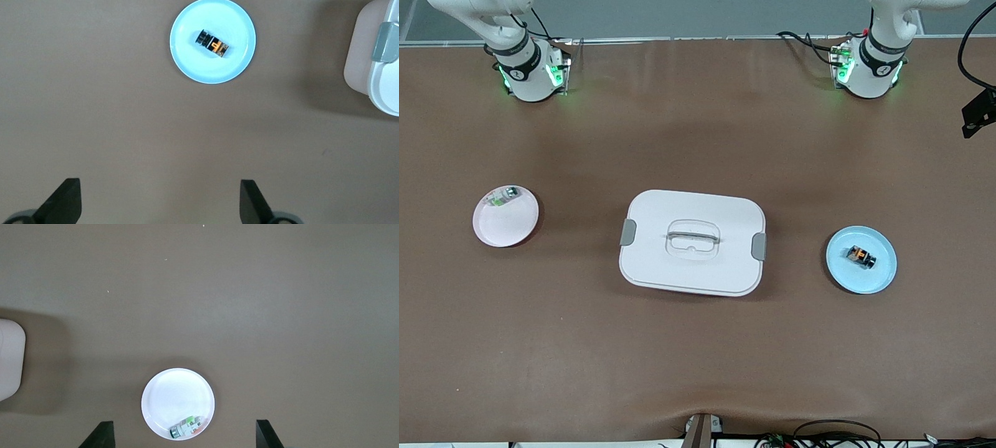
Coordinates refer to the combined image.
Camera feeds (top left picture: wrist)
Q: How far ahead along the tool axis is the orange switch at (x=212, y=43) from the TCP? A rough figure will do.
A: It's 42 centimetres.
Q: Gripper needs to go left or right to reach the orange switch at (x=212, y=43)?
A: Should be right.
